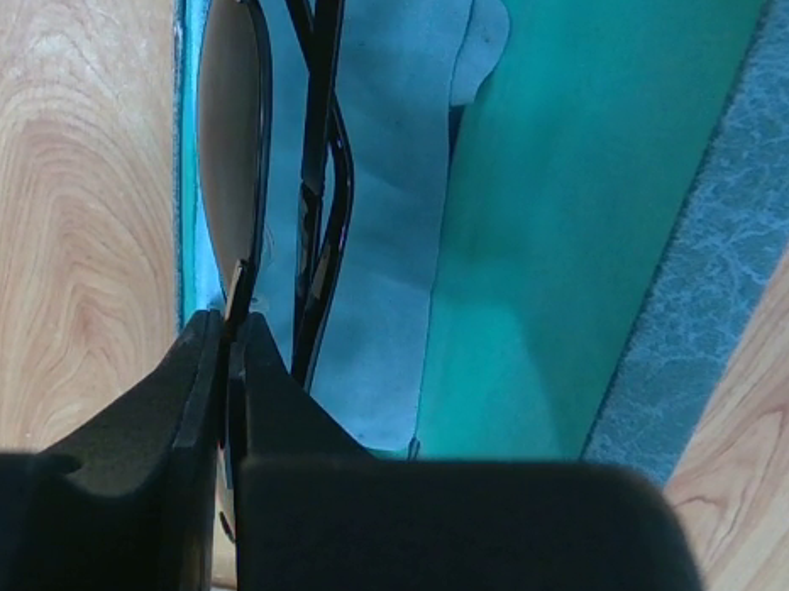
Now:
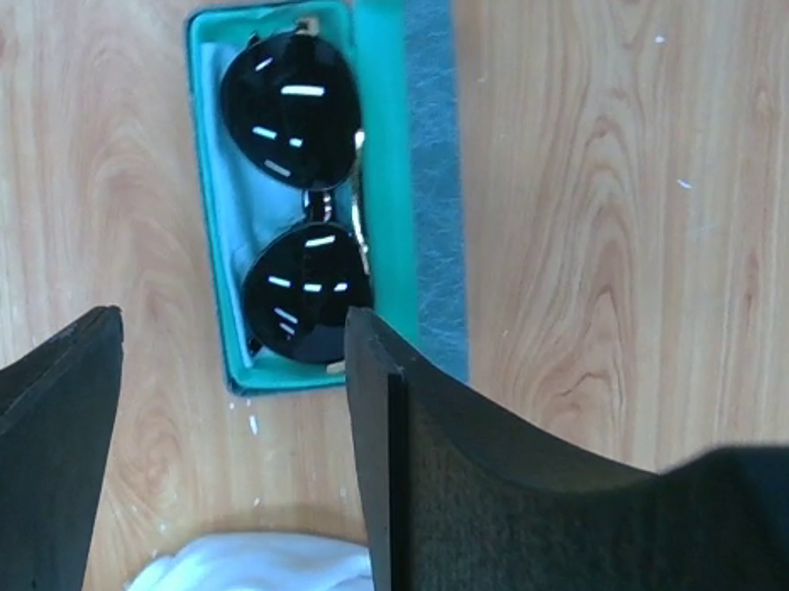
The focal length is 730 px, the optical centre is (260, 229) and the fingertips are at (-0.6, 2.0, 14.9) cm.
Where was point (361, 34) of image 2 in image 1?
out of view
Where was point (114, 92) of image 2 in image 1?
out of view
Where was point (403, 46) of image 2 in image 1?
[697, 135]
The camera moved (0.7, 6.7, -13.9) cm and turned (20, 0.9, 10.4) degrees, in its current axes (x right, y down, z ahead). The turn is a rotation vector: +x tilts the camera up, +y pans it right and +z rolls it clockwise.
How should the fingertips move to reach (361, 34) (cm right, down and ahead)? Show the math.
Same point in image 1: out of view, so can't triangulate
Estimated depth ≈ 27.4 cm
Right of the camera = (x - centre x) * depth / focal length = (361 - 260) * 27.4 / 730 = 3.8 cm
Down from the camera = (y - centre y) * depth / focal length = (34 - 229) * 27.4 / 730 = -7.3 cm
Offset = (right, down, depth) - fingertips = (3.8, -7.3, 27.4) - (-0.6, 2.0, 14.9) = (4.4, -9.3, 12.5) cm
Between the fingers? no
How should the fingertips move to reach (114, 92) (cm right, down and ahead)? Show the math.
Same point in image 1: out of view, so can't triangulate
Estimated depth ≈ 30.2 cm
Right of the camera = (x - centre x) * depth / focal length = (114 - 260) * 30.2 / 730 = -6.0 cm
Down from the camera = (y - centre y) * depth / focal length = (92 - 229) * 30.2 / 730 = -5.7 cm
Offset = (right, down, depth) - fingertips = (-6.0, -5.7, 30.2) - (-0.6, 2.0, 14.9) = (-5.4, -7.7, 15.3) cm
Between the fingers? no
